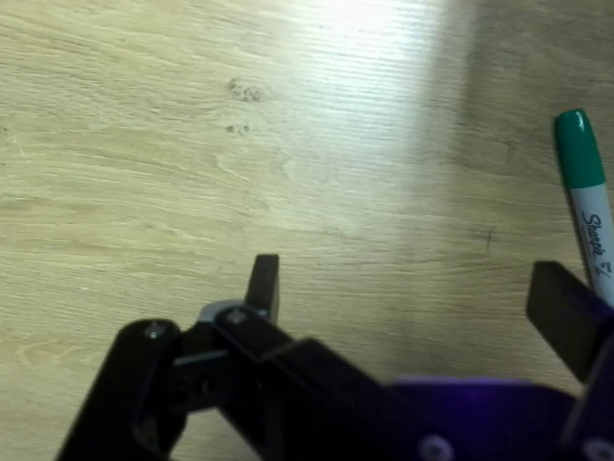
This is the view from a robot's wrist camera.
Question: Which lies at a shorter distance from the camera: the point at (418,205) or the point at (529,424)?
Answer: the point at (529,424)

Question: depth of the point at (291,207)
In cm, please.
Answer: about 33.4 cm

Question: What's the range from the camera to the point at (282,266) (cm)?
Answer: about 34.0 cm

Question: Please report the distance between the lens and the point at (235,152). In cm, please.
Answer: about 33.2 cm

